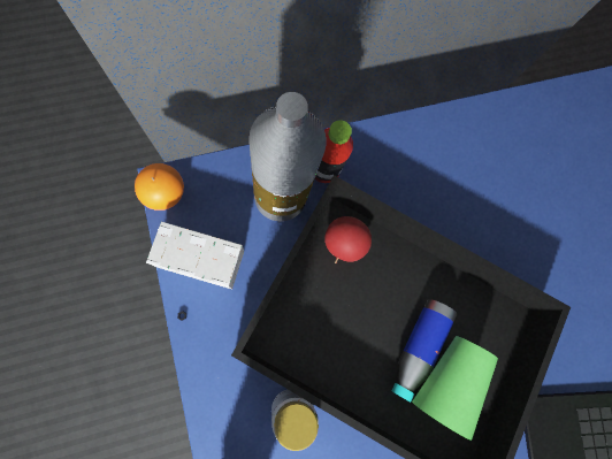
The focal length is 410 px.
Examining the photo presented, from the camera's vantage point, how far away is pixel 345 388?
642 millimetres

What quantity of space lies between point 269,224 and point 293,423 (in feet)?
0.98

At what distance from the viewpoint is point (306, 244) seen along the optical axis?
0.68m

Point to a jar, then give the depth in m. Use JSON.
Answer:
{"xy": [293, 421], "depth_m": 0.539}

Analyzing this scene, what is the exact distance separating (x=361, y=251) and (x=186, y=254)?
256 millimetres

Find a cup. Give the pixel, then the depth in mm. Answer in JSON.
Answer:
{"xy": [458, 387], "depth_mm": 573}

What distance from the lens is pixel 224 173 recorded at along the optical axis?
693 millimetres

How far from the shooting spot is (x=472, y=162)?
0.74m

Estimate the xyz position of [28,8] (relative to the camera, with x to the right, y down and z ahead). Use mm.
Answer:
(-1188, -945, 1710)

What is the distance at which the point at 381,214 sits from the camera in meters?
0.65

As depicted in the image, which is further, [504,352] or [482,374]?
[504,352]

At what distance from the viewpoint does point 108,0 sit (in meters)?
0.52

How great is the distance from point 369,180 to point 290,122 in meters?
0.35

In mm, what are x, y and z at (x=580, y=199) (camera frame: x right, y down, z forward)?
(485, -53, 746)

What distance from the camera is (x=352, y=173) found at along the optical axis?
0.71 m

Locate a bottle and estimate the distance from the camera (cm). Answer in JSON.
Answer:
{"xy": [285, 157], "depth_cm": 43.7}

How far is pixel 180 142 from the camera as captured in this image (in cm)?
97.2

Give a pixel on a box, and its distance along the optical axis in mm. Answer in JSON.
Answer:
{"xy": [196, 254], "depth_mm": 592}

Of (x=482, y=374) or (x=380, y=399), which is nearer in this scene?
(x=482, y=374)

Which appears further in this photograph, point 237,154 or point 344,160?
point 237,154

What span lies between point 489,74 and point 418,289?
27.46 inches
